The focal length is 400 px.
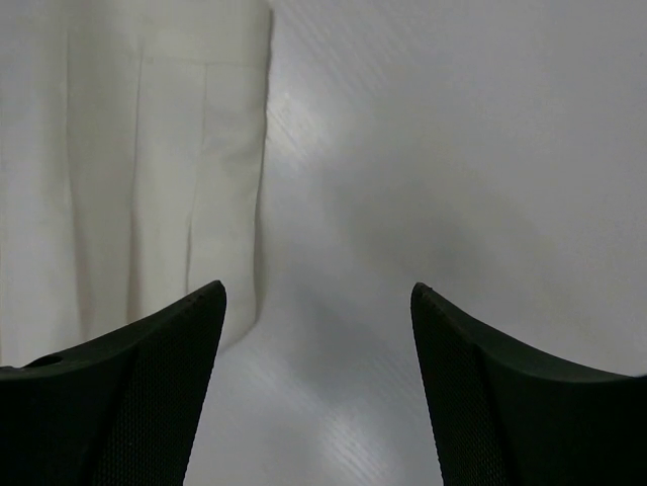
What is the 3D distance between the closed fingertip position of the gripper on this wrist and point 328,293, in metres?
0.089

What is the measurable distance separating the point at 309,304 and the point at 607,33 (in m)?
0.221

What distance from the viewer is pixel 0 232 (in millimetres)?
230

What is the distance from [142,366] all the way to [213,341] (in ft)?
0.168

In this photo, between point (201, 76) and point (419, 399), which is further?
point (419, 399)

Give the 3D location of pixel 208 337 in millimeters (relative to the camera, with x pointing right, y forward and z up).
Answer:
(-41, 131, -32)

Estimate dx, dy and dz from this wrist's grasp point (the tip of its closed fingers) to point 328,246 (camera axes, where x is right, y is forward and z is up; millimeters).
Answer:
(3, 82, 15)

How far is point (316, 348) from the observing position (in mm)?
244

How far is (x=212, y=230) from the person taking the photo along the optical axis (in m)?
0.229

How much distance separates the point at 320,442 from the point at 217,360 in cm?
8.6

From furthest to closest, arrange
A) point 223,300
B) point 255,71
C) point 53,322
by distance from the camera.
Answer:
point 53,322 > point 255,71 > point 223,300

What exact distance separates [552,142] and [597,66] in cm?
4.6

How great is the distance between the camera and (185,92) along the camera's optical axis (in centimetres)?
21.6

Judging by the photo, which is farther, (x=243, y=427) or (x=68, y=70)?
(x=243, y=427)

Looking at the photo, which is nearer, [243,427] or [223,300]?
[223,300]

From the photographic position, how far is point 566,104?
0.714 feet

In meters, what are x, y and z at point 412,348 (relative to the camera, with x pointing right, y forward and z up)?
(0.050, 0.244, -0.067)

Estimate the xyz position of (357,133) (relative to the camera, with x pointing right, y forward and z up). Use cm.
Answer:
(1.4, 22.0, 5.9)

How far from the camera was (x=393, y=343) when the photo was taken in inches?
9.58

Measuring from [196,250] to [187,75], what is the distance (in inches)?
3.82

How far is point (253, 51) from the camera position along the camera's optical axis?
0.211 metres

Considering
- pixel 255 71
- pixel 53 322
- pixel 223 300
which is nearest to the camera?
pixel 223 300

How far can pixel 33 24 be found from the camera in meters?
0.210

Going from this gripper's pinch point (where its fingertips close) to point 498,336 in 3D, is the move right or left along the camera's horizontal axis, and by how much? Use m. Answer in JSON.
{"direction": "right", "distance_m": 0.046}

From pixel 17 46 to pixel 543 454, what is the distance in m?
0.287

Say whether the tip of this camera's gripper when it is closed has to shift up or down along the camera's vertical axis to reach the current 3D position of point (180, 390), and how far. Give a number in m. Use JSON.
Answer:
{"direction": "down", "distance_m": 0.022}

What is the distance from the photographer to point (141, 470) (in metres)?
0.086
